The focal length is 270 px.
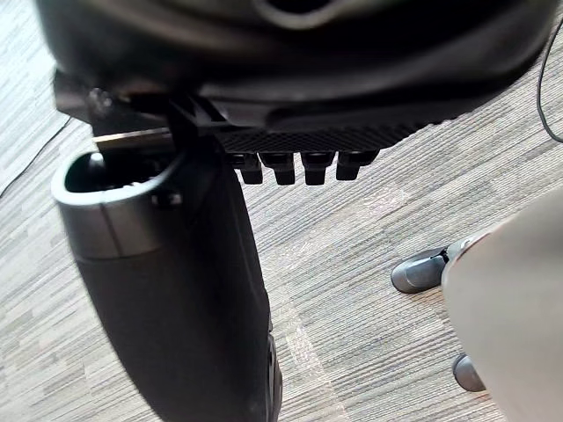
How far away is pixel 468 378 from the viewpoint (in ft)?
1.533

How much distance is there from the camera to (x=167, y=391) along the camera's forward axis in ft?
0.169

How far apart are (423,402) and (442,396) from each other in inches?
1.45

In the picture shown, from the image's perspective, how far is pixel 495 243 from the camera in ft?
0.557

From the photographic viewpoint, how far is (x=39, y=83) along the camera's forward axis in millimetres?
1042

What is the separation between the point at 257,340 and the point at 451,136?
0.618 meters

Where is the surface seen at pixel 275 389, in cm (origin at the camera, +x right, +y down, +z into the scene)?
(-0.4, 6.0, 9.1)

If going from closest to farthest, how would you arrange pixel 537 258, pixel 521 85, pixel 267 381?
pixel 267 381
pixel 537 258
pixel 521 85

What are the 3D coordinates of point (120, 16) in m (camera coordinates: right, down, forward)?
(-0.022, -0.027, 0.035)

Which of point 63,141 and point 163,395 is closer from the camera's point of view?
point 163,395

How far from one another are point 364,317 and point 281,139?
1.812 ft

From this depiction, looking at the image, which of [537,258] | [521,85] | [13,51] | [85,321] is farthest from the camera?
[13,51]

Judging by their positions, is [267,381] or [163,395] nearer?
[163,395]

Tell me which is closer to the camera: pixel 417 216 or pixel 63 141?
pixel 417 216

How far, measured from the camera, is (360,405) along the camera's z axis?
1.728ft

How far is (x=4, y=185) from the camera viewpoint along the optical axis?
1.057 meters

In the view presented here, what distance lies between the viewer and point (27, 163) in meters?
1.010

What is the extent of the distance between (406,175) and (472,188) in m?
0.122

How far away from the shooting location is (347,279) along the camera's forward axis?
56.5 centimetres

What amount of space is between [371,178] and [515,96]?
1.031 ft

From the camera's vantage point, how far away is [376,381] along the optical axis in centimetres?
52.3

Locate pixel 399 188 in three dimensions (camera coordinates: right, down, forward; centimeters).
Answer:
(23.7, -5.4, 55.7)

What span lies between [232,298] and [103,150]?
1.48 inches
